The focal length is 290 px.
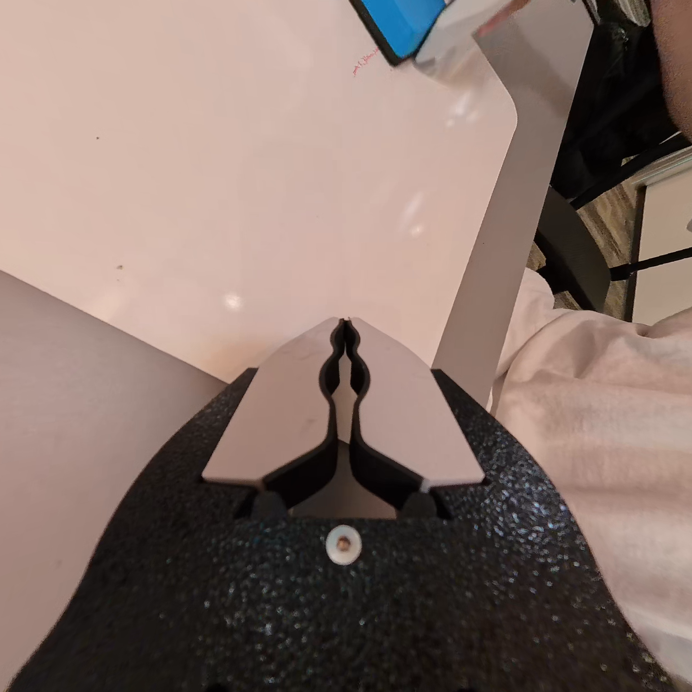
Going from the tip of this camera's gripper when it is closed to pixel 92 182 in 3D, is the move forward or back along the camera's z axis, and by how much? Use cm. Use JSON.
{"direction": "back", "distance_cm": 4.0}

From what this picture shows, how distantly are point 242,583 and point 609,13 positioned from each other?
53.64 inches

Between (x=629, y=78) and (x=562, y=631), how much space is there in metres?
1.243

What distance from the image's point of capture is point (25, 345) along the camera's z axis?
0.091m

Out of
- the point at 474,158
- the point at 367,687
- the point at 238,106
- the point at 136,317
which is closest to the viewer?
the point at 367,687

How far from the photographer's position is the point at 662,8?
0.241 metres

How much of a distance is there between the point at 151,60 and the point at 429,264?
0.161 metres

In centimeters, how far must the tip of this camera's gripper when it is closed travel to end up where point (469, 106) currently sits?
21.3

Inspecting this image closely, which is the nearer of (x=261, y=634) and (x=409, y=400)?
(x=261, y=634)

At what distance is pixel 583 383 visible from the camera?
0.811ft

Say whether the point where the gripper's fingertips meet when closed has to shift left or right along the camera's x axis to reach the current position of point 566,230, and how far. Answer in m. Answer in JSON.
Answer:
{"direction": "right", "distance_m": 0.303}

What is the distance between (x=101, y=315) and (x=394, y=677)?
0.123 meters

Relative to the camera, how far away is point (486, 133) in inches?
9.11

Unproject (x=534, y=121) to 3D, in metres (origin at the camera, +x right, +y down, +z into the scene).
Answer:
(0.179, -0.213, 0.275)

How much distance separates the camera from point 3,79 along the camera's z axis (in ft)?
0.308

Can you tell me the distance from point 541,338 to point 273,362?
1.004 feet

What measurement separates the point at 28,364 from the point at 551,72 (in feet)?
1.579

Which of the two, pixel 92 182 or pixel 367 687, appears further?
pixel 92 182

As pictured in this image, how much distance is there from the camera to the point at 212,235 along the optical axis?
0.399ft

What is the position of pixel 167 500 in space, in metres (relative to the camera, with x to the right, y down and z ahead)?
(-0.036, 0.031, 0.059)

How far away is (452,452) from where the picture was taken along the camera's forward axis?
6.9cm

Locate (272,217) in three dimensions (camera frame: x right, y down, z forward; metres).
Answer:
(-0.034, -0.060, 0.135)

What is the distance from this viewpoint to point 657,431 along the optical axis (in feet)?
0.687

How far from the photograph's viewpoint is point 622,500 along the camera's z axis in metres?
0.204

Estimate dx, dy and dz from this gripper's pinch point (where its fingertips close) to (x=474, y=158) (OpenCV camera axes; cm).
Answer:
(9.8, -13.2, 7.7)

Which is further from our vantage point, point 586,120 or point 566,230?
point 586,120

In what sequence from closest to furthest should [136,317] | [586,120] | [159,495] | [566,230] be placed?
[159,495] → [136,317] → [566,230] → [586,120]
